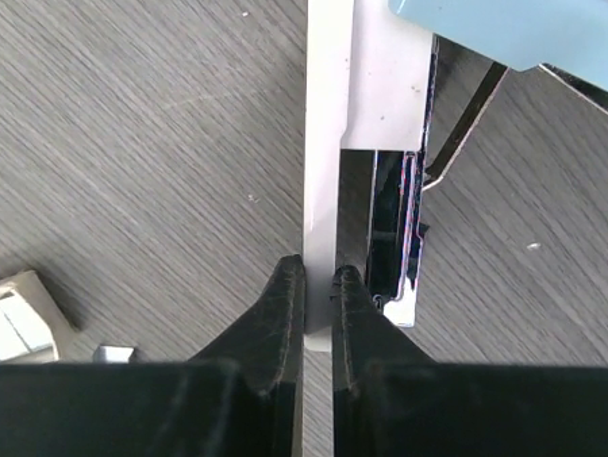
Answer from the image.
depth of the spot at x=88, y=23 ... 146 mm.
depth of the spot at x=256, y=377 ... 71 mm.
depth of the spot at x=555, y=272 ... 171 mm.
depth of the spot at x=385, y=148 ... 122 mm.
